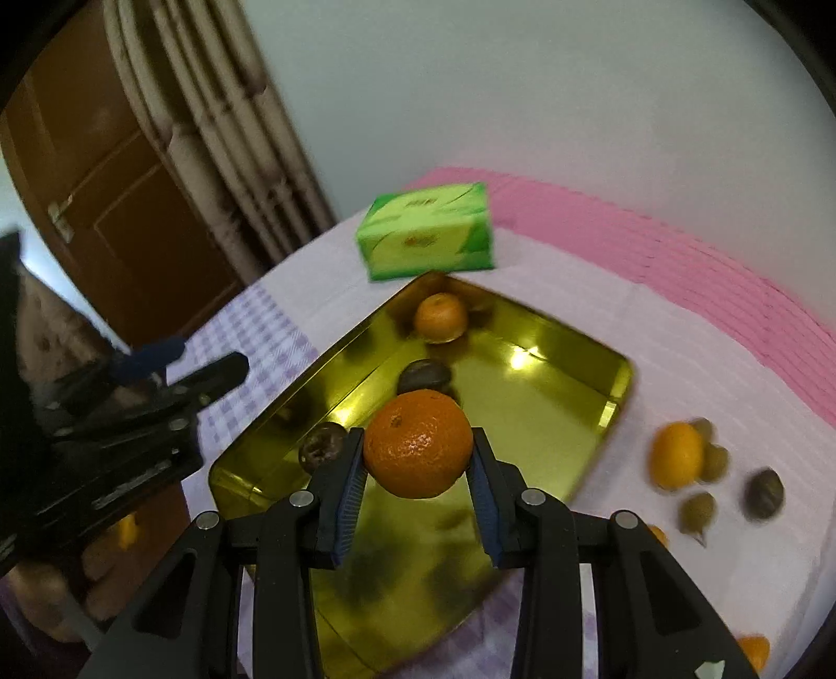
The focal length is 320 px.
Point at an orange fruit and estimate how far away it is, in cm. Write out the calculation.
Location: (419, 439)
Edge pixels: (379, 484), (457, 405)
Size in pixels = √((457 − 379)² + (484 − 405)²) = 111 px
True size ≈ 3.7 cm
Depth = focal length × true size ÷ size in pixels = 320 × 3.7 ÷ 111 = 10.7 cm
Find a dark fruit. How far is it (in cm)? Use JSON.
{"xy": [320, 446], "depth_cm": 20.0}
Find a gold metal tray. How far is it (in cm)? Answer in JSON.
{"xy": [544, 390], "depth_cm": 21.0}
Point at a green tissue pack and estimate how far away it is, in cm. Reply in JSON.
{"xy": [439, 227], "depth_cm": 27.5}
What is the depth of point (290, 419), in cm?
21.8
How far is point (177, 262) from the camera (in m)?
0.917
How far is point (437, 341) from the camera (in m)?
0.247
